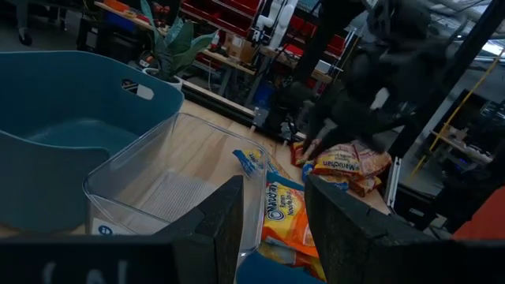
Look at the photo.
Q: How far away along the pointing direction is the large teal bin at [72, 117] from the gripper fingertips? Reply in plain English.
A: In the gripper's forward direction, the gap from the tips to the large teal bin at [72, 117] measures 31 centimeters.
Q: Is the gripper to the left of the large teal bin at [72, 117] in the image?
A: no
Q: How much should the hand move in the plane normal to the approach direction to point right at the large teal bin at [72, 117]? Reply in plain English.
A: In the end effector's frame, pointing the fingers straight at the large teal bin at [72, 117] calls for a shift of 31 centimeters to the left and 5 centimeters down.
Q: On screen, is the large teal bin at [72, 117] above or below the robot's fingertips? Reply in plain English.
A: The large teal bin at [72, 117] appears above the robot's fingertips in the picture.
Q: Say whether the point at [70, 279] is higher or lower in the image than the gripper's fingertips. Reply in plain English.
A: In the image, the point at [70, 279] appears lower than the gripper's fingertips.
